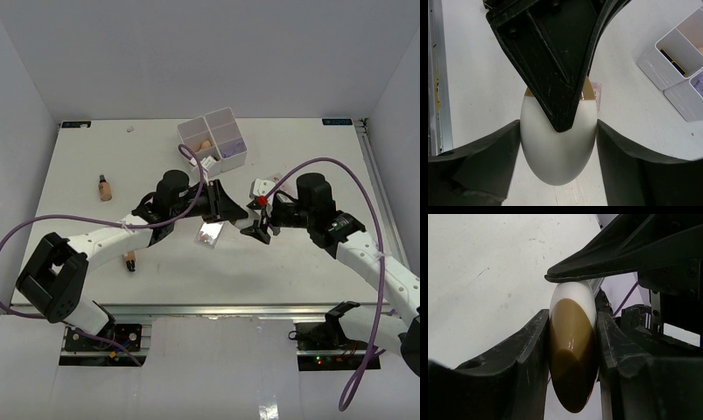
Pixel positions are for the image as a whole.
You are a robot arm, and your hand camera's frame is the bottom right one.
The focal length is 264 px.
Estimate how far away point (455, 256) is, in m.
0.298
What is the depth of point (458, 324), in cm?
29.3
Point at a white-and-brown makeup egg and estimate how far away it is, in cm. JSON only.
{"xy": [573, 345], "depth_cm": 10.4}
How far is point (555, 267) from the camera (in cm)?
14.4
